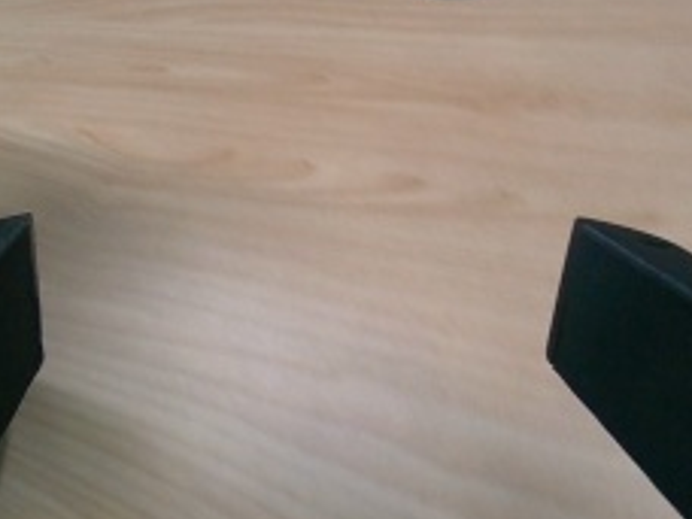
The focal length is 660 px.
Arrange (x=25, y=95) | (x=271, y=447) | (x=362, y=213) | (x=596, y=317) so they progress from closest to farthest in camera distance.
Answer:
1. (x=596, y=317)
2. (x=271, y=447)
3. (x=362, y=213)
4. (x=25, y=95)

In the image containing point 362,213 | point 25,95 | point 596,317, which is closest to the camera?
point 596,317

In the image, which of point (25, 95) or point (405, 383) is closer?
point (405, 383)

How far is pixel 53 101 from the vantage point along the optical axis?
36.4cm

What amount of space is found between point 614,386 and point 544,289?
153 millimetres

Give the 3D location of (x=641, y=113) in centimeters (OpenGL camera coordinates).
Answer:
(11.8, 6.0, -29.1)

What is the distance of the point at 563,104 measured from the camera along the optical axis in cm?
30.0

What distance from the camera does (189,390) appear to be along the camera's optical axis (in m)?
0.234

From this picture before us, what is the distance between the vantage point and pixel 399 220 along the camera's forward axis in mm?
271

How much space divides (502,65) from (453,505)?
206mm

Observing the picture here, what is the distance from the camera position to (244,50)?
365 mm

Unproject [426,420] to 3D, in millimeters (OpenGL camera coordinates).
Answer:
(24, -51, -219)

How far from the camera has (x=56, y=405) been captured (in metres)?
0.236

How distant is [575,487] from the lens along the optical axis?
0.665 feet

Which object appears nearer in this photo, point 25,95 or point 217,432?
point 217,432

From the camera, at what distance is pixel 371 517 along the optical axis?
202 mm

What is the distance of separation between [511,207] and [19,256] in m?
0.213

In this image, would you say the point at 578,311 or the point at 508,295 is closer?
the point at 578,311

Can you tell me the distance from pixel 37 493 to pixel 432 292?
0.511 ft

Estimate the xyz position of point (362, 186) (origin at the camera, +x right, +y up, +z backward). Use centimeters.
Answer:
(0.6, 3.1, -28.6)

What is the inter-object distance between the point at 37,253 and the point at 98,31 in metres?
0.191

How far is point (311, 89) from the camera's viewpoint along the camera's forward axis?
33.4cm

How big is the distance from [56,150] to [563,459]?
0.911 feet
